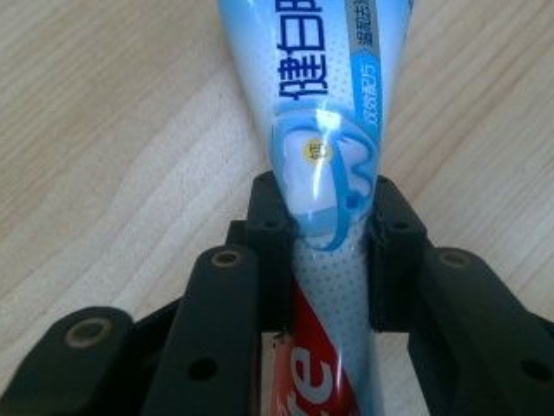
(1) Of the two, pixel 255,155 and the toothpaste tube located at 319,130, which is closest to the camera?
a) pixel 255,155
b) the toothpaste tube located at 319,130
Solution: b
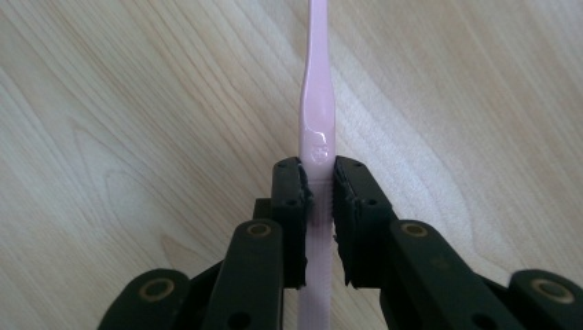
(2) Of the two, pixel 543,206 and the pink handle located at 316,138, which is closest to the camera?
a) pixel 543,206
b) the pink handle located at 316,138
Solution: b
